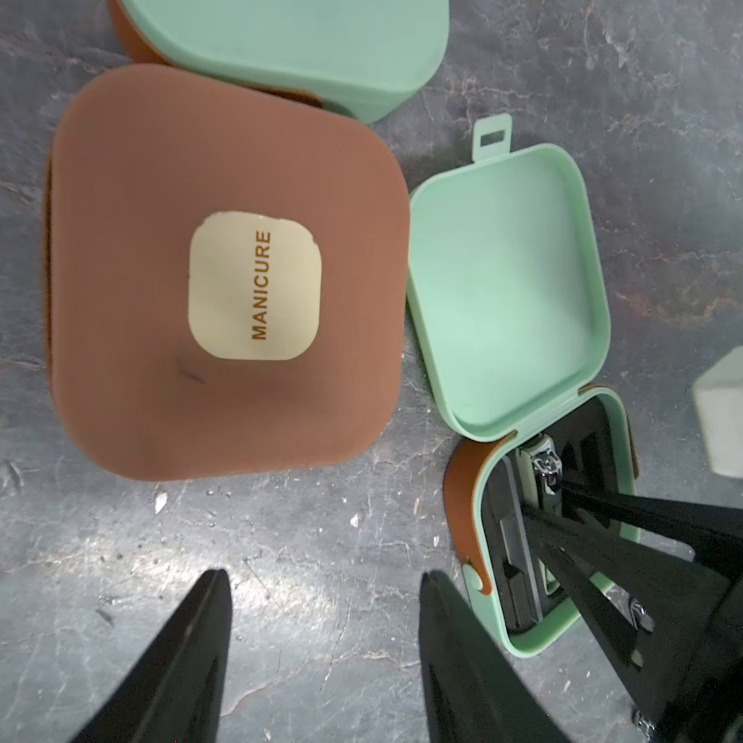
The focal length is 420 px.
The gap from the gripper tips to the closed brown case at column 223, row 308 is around 0.07 m.
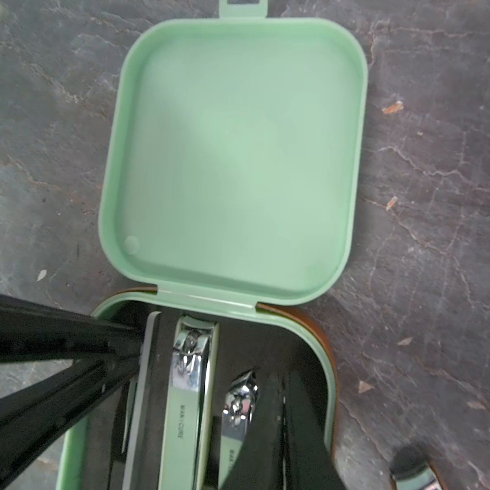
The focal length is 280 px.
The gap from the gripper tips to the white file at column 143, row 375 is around 0.07 m.
